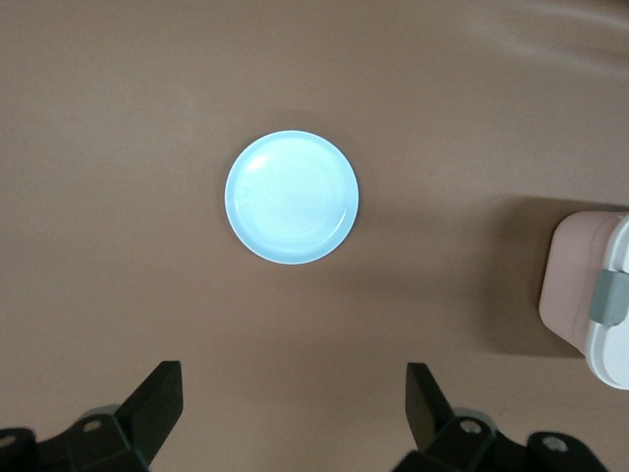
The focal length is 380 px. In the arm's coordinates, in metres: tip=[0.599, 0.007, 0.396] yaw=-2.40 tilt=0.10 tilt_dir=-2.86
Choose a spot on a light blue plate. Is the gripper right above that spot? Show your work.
Light blue plate: pixel (291, 191)
Spot straight below the gripper: (285, 248)
Error right in the image: about 0.011 m
Error up in the image: about 0.081 m
Image right, in the arm's axes = (cos(yaw), sin(yaw)) = (cos(-2.40), sin(-2.40)) = (-0.737, -0.675)
Image up, in the arm's axes = (-sin(yaw), cos(yaw)) = (0.675, -0.737)
Move = error right * image right + error up * image up = 0.011 * (-0.737, -0.675) + 0.081 * (0.675, -0.737) = (0.047, -0.067) m
Target = tip + move = (0.599, 0.007) + (0.047, -0.067) = (0.646, -0.060) m
Length of the move = sqrt(0.047^2 + (-0.067)^2) = 0.082 m
Lined up (within 0.02 m)? 0.082 >= 0.02, so no
